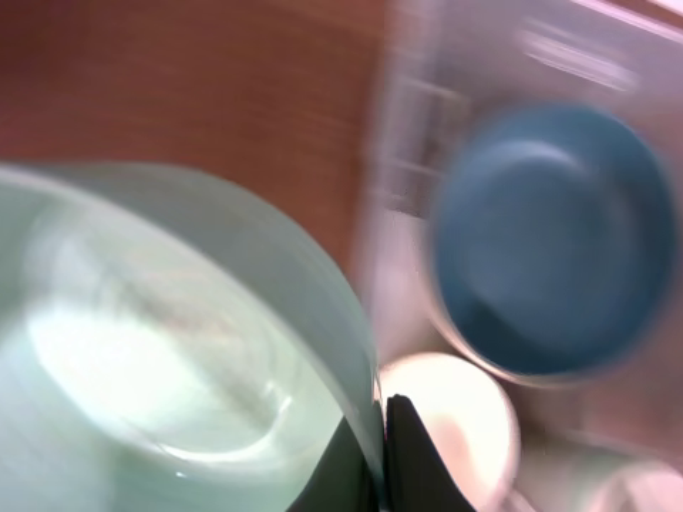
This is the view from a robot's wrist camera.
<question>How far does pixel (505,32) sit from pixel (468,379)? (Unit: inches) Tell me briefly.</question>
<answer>In the real scene, pixel (468,379) and pixel (505,32) are separated by 12.7 inches, point to point.</answer>
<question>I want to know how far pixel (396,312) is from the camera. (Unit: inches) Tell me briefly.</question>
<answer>In camera coordinates, pixel (396,312) has a depth of 14.8 inches.</answer>
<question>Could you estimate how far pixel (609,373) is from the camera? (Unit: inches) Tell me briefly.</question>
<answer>In this image, the depth of pixel (609,373) is roughly 16.1 inches.</answer>
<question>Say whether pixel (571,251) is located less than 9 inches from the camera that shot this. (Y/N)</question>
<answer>N</answer>
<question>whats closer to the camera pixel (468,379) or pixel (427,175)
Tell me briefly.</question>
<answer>Between pixel (468,379) and pixel (427,175), the one more in the foreground is pixel (468,379).</answer>
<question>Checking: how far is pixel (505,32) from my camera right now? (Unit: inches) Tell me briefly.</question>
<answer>The estimated depth of pixel (505,32) from the camera is 16.6 inches.</answer>
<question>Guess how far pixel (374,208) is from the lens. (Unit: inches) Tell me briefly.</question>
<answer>Pixel (374,208) is at a depth of 14.9 inches.</answer>
